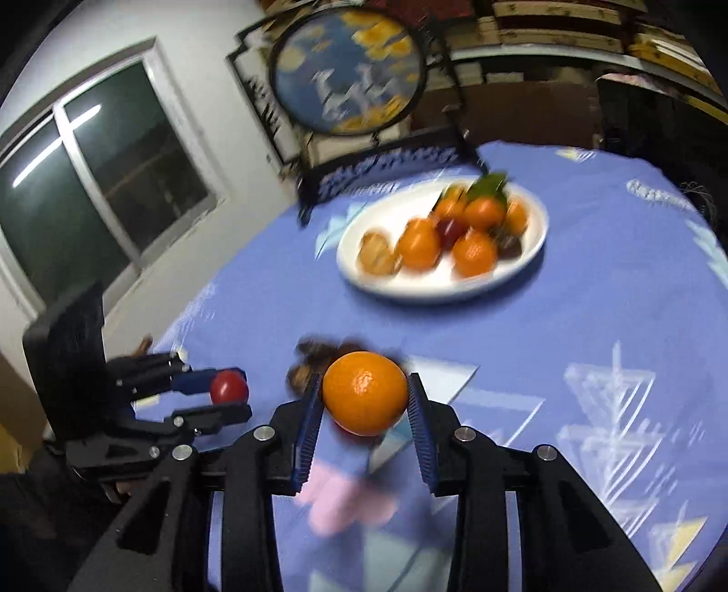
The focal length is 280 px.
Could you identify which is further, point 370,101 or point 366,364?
point 370,101

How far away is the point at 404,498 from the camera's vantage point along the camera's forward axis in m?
0.156

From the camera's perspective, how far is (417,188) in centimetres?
40.5

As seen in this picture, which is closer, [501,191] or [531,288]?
[531,288]

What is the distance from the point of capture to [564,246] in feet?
0.851

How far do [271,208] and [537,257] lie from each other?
1472 millimetres

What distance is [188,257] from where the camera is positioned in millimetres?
1137

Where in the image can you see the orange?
(365, 392)

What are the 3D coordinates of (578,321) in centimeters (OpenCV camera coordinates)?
(18.8, 1.0, 19.6)

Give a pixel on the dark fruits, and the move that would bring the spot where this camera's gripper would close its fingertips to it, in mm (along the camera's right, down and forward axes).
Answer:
(314, 360), offset (-45, 6, 105)

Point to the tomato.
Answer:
[229, 386]

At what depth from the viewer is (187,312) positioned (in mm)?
443

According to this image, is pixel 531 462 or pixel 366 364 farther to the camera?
pixel 366 364

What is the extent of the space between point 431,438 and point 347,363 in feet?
0.167

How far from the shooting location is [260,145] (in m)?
1.265

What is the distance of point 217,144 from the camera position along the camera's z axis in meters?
1.082

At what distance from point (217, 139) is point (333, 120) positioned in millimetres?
1045

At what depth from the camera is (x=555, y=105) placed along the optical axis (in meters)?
0.685

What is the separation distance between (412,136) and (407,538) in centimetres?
60.6

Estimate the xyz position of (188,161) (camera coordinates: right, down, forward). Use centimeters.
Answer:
(-91.1, -76.0, 106.9)

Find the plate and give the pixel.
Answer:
(537,248)
